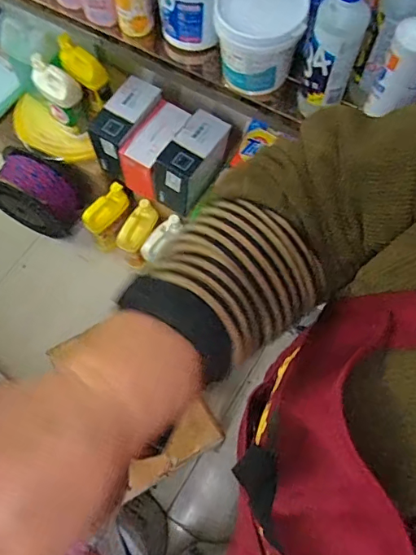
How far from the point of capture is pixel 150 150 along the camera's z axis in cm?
114.5

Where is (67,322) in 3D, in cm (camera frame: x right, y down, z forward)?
(-44.4, 14.2, 150.9)

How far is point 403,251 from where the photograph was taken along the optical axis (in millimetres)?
244

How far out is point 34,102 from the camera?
1.32 m

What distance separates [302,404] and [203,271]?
0.305 ft

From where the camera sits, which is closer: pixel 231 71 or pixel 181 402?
pixel 181 402

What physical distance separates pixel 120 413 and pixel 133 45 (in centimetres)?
73.3

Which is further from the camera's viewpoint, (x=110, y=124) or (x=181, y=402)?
(x=110, y=124)

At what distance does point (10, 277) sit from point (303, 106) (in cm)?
109.5

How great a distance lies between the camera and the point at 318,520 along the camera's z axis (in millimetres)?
253

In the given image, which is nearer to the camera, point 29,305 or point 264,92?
point 264,92

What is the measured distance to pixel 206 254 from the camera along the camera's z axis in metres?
0.27

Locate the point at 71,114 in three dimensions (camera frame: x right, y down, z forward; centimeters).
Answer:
(-34.2, -40.8, 116.3)

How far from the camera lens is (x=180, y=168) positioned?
3.571 feet

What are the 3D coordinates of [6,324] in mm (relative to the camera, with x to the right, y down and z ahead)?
(-625, 144, 1466)

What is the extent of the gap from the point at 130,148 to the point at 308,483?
1002mm

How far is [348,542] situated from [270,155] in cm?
22.0

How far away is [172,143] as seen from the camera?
1.11 m

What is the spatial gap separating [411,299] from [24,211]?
1290 millimetres

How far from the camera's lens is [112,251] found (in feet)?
4.65

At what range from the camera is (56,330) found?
4.933 feet

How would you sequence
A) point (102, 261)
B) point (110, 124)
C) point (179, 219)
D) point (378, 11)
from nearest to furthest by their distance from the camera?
point (378, 11), point (110, 124), point (179, 219), point (102, 261)

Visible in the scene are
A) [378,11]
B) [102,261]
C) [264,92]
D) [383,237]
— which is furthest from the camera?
[102,261]
